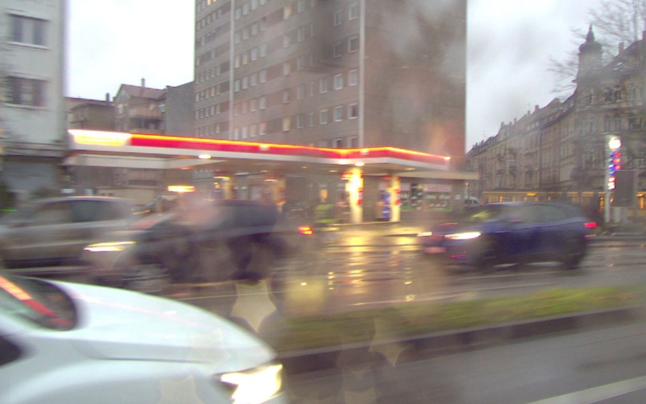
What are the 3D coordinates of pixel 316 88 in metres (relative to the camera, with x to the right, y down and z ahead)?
(-0.06, -1.07, 5.61)

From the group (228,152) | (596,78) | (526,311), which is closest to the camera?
(526,311)

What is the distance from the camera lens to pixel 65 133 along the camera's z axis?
26.8 meters

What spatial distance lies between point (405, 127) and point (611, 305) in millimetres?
44371

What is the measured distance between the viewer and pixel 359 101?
4815cm

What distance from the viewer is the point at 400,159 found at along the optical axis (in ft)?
112

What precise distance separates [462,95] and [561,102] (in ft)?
55.6

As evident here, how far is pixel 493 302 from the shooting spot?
7047 mm

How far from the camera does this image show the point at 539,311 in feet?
22.8

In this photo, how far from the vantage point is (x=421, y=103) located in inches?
2053

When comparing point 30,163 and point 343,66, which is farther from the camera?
point 30,163

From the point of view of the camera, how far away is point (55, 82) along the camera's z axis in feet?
87.9

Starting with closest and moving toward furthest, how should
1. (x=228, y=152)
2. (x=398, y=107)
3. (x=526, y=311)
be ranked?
(x=526, y=311)
(x=228, y=152)
(x=398, y=107)

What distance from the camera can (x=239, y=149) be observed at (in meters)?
30.7

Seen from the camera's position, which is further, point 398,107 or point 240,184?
point 240,184

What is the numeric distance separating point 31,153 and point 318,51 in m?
24.5

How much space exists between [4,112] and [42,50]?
3290mm

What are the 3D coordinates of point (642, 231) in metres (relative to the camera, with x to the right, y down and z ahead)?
(18.13, 1.60, 33.04)

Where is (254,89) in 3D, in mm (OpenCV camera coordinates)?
(-7709, -12000, 63416)

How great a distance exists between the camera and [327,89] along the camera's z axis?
5.65 metres

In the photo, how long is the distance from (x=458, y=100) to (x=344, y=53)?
51556 mm

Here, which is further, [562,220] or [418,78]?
[418,78]

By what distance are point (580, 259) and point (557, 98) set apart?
1347 inches
